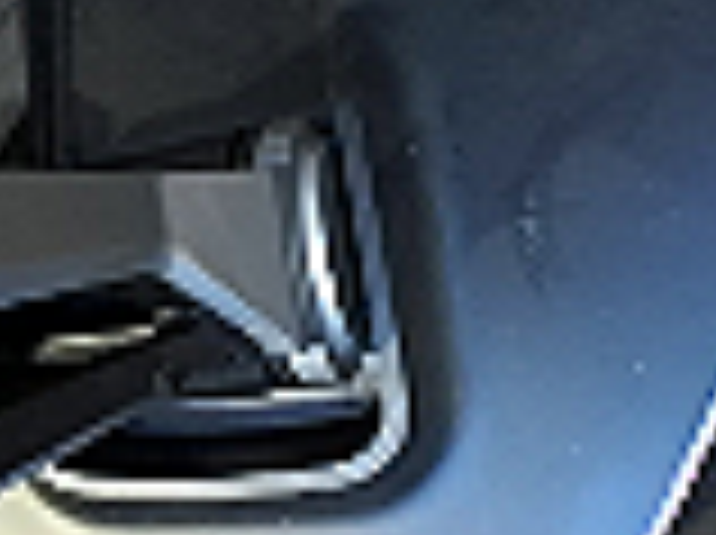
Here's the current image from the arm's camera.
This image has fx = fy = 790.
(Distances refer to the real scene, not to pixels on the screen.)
distance from the spot at (475,185) to the spot at (140,267)? about 209 millimetres
What is the range offset of the spot at (258,40) behind the spot at (575,430)? about 69 millimetres
Can you tell how far the spot at (675,95) is from the camera? about 385 millimetres
How far into the scene is the spot at (475,185), counting from the camera? about 400 millimetres
How far does the spot at (548,312) lie from the point of view of this shot? about 392 millimetres
